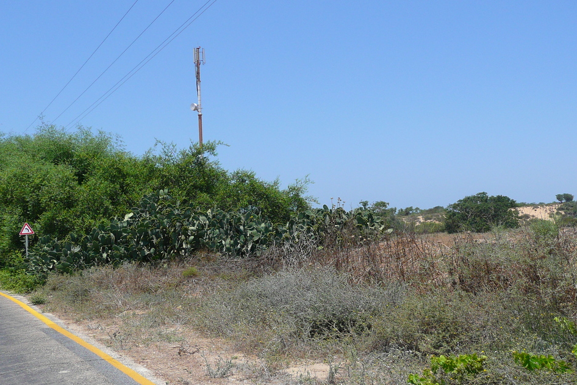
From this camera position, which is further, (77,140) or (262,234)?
(77,140)

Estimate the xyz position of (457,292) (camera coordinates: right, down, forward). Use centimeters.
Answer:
(237, 141, 735)

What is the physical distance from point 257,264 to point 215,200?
23.6 feet

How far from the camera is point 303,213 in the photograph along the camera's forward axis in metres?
14.8

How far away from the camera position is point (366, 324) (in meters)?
7.31

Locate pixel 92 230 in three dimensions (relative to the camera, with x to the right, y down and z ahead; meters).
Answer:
(-6.31, 1.22, 16.40)

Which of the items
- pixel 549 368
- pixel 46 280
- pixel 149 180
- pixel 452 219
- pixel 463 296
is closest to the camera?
pixel 549 368

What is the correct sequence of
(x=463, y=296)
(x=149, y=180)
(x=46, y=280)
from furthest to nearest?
(x=149, y=180), (x=46, y=280), (x=463, y=296)

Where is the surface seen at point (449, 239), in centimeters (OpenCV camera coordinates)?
(304, 89, 985)

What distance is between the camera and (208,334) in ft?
28.4

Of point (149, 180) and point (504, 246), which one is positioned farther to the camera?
point (149, 180)

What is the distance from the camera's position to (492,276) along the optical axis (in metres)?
7.83

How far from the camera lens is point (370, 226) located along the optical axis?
14153 millimetres

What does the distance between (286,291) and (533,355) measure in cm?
498

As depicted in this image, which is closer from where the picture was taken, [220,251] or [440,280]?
[440,280]

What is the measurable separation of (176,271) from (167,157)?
321 inches

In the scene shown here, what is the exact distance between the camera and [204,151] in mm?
21396

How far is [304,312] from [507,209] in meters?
5.64

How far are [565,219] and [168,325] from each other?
24.0ft

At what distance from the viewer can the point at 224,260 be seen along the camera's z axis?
1424 centimetres

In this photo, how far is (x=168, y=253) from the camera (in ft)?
52.0

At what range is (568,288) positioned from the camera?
22.0ft

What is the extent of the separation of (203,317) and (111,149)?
22379 mm
